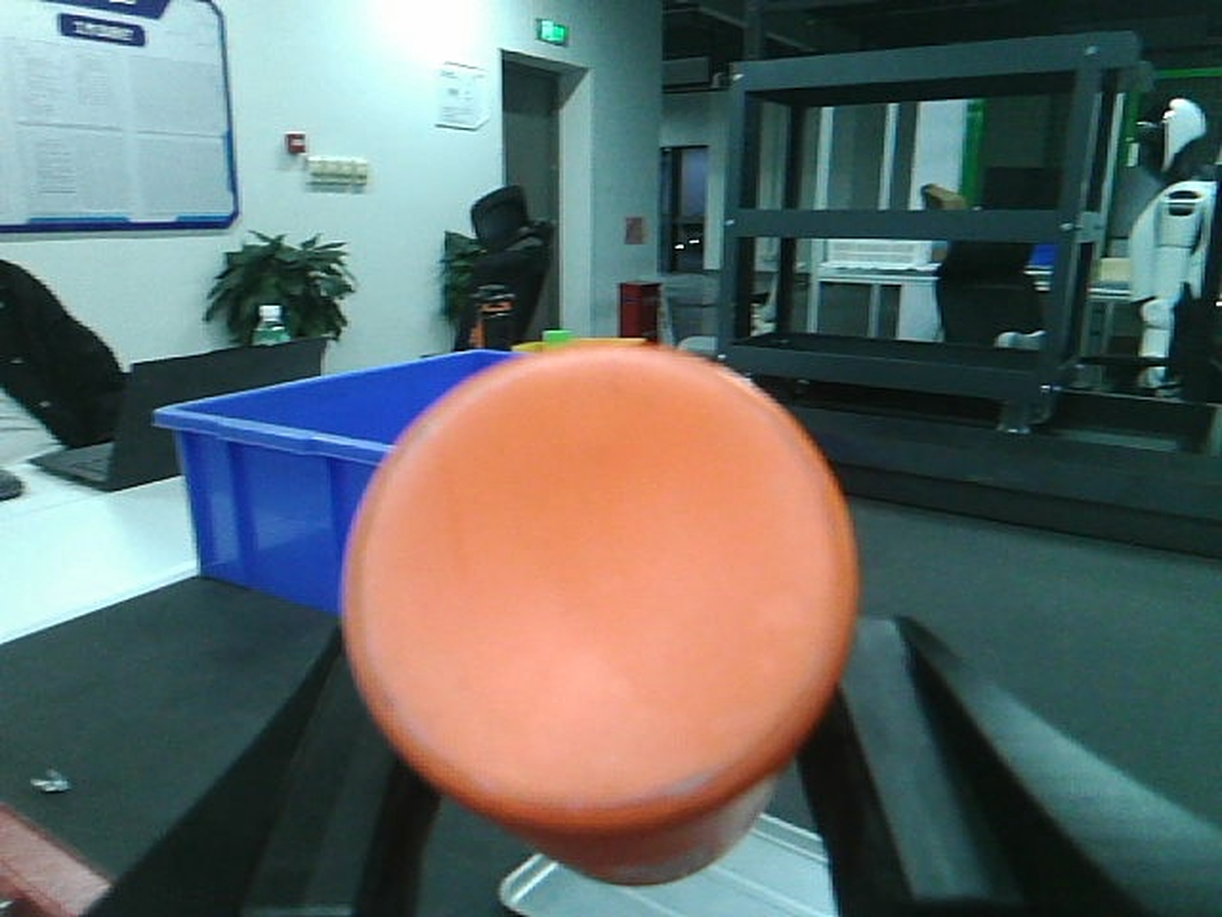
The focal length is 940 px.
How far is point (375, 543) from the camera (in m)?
0.091
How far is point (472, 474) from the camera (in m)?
0.093
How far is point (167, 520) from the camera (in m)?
1.189
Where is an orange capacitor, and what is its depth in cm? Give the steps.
Location: (598, 602)
Endpoints: (382, 465), (821, 717)
Size in the image = √((821 - 382)² + (717 - 465)²) = 506 px
Physical size ≈ 4.8 cm
Distance from the camera = focal length × physical size / size in the image = 940 × 4.8 / 506 = 8.9 cm
